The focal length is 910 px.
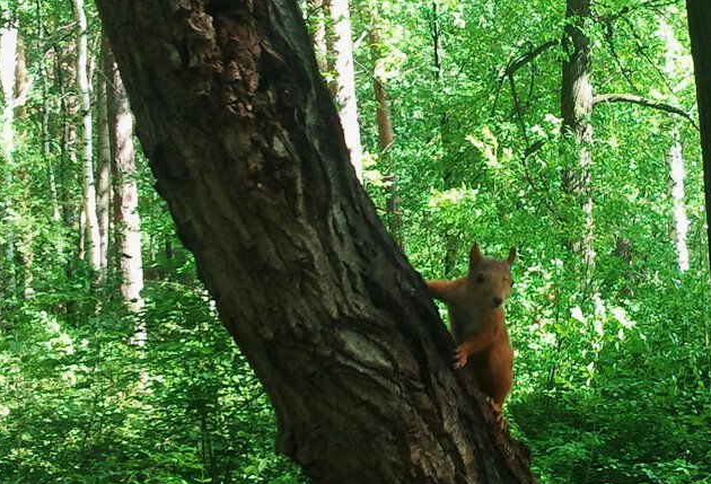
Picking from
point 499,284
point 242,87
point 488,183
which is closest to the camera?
point 242,87

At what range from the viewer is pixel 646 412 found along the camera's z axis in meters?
8.64

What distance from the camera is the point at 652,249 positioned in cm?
1338

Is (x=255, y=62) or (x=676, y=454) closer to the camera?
(x=255, y=62)

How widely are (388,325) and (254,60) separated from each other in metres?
0.73

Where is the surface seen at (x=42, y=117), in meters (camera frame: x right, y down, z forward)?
(-11.79, -4.67, 35.13)

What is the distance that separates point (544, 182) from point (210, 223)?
28.0 ft

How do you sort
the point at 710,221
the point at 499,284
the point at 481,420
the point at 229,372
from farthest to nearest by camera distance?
the point at 229,372 > the point at 499,284 > the point at 710,221 > the point at 481,420

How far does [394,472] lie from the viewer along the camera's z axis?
229cm

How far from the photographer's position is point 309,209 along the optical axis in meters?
2.22

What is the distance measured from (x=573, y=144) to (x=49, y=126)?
27557 mm

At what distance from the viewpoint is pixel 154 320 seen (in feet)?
21.7

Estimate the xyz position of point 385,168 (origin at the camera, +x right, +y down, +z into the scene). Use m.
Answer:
(0.47, -1.15, 14.25)

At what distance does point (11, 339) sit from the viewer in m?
15.1

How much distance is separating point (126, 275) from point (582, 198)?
7395mm

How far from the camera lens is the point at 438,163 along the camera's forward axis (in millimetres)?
14106

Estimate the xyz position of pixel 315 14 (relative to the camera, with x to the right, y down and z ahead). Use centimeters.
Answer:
(-46, -267, 1076)

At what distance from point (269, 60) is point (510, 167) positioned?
8400 millimetres

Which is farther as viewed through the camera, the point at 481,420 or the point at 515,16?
the point at 515,16

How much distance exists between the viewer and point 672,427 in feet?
27.3

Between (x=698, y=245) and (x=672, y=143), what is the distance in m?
9.90

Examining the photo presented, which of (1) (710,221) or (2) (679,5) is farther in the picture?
(2) (679,5)

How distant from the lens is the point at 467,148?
44.6 feet
